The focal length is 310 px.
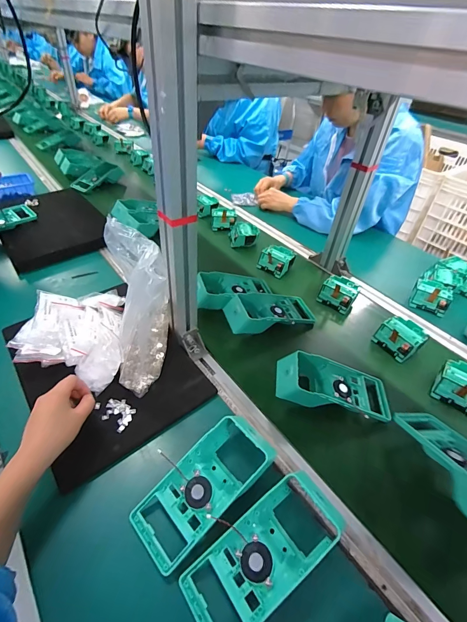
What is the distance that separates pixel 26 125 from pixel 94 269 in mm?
1400

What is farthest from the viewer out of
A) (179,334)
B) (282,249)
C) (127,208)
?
(127,208)

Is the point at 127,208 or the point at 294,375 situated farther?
the point at 127,208

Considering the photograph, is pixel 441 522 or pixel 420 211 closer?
pixel 441 522

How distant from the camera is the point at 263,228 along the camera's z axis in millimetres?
939

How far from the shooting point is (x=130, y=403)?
488 millimetres

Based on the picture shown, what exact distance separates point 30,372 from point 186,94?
480mm

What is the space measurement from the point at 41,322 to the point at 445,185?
149.3 cm

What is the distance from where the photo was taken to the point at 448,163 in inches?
66.53

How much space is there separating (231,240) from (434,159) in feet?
4.976

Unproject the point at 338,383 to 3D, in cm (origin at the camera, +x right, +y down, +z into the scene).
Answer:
(18.0, 12.4, 53.4)

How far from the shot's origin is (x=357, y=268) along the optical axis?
3.423 ft

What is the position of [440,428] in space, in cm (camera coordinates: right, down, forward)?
(32.1, 18.3, 48.7)

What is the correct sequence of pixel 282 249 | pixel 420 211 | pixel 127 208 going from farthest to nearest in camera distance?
pixel 420 211 → pixel 127 208 → pixel 282 249

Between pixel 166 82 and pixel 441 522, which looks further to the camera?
pixel 441 522

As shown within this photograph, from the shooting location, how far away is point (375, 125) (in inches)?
23.02

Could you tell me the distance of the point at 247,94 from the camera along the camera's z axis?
37.3 centimetres

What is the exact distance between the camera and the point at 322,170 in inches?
40.81

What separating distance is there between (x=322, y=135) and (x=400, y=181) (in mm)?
342

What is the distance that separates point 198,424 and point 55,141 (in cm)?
152.6

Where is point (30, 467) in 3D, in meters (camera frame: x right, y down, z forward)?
(-0.231, 0.179, 0.354)

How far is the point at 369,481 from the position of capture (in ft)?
1.463

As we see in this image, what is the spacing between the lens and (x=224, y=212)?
91.9 cm
